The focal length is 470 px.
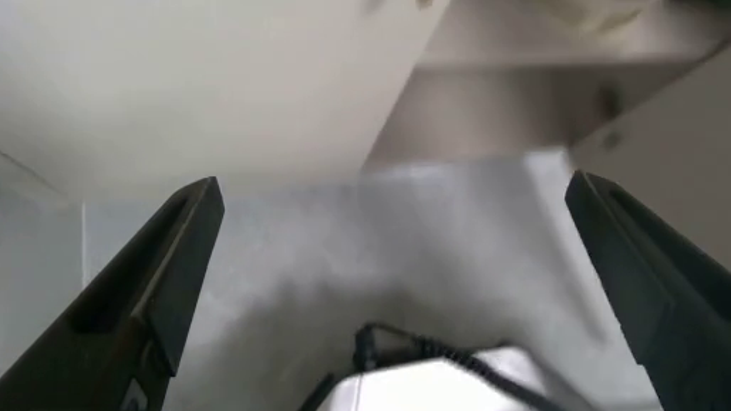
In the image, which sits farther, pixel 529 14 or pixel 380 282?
pixel 380 282

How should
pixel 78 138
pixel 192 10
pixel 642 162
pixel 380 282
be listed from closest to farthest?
pixel 192 10 → pixel 78 138 → pixel 642 162 → pixel 380 282

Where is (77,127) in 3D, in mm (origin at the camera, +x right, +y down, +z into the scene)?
(-256, -69, 407)

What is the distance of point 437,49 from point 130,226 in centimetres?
56.3

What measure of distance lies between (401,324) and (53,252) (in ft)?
1.755

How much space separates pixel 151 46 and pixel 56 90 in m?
0.094

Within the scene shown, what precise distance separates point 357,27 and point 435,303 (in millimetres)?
577

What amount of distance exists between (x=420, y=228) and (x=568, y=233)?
0.309 meters

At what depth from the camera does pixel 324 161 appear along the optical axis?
1.988 feet

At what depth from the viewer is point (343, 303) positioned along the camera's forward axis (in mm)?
781

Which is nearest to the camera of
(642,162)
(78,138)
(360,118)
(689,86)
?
(78,138)

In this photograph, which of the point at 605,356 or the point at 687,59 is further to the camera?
the point at 605,356

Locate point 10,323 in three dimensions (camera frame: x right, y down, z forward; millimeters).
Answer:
(-406, 135, 519)

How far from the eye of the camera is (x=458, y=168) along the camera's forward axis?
0.896 m

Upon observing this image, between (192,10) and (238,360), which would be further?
(238,360)

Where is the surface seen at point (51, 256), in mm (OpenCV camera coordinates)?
(-426, 69, 619)

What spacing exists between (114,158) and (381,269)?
0.469m

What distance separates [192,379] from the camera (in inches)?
27.50

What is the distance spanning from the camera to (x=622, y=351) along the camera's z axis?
0.874m

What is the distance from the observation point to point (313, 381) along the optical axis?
2.420 feet

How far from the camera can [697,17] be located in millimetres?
543

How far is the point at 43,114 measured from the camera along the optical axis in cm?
37.8

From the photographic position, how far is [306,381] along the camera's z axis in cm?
73.5
